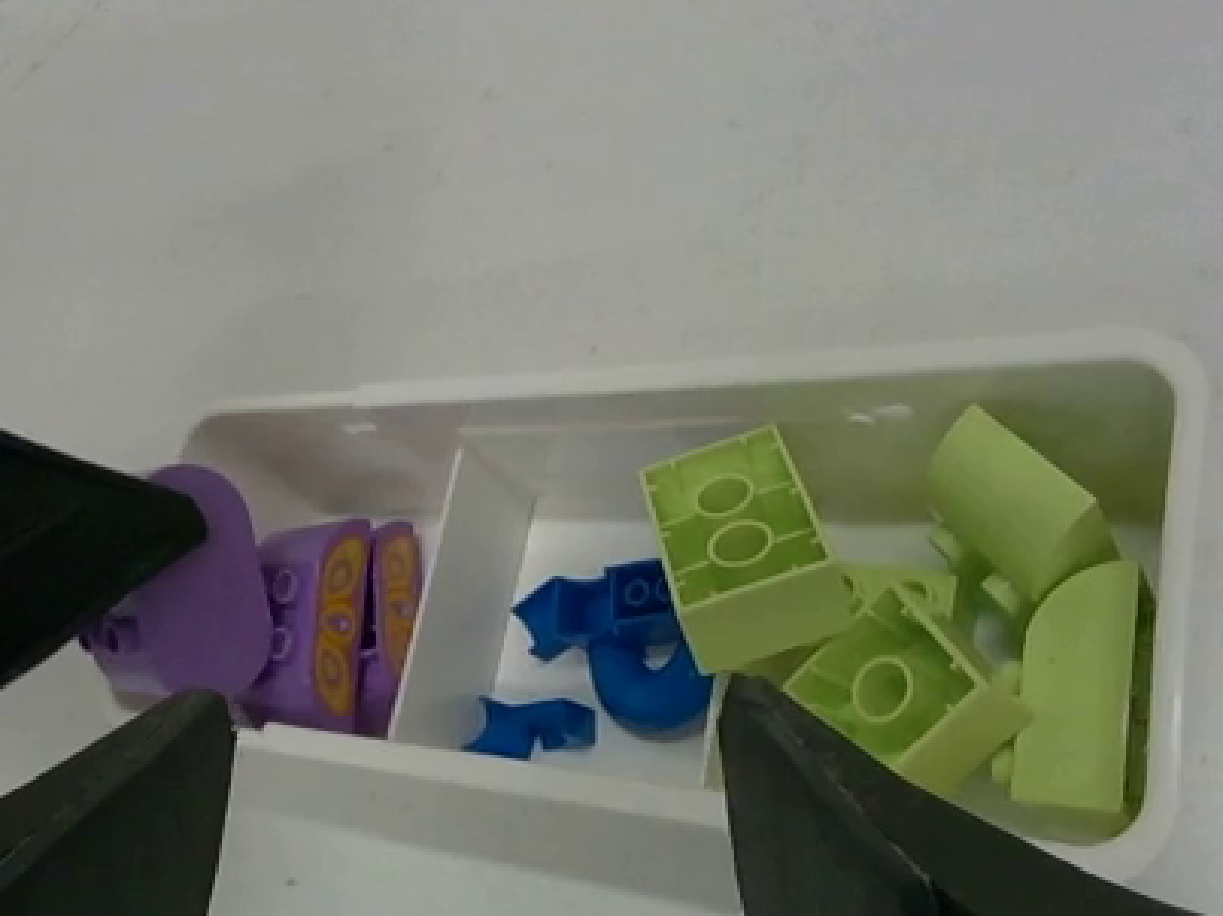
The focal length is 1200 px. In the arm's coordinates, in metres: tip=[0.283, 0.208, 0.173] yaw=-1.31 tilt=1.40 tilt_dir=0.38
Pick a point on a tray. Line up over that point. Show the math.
Tray: pixel (751, 380)
Where the gripper would land: (882, 908)
Offset right in the image ≈ 0.009 m (measured parallel to the ground, though from here the point appears left of the landing spot)
Offset up in the image ≈ 0.097 m
Image right, in the arm's axes = (cos(yaw), sin(yaw)) = (cos(-1.31), sin(-1.31)) = (0.258, -0.966)
Image up, in the arm's axes = (-sin(yaw), cos(yaw)) = (0.966, 0.258)
Move = offset right × image right + offset up × image up = 0.009 × (0.258, -0.966) + 0.097 × (0.966, 0.258) = (0.096, 0.016) m
New position = tip + move = (0.283, 0.208) + (0.096, 0.016) = (0.379, 0.224) m
Distance to move = √(0.096² + 0.016²) = 0.097 m
Lined up before moving (within 0.02 m)? 0.097 ≥ 0.02, so no
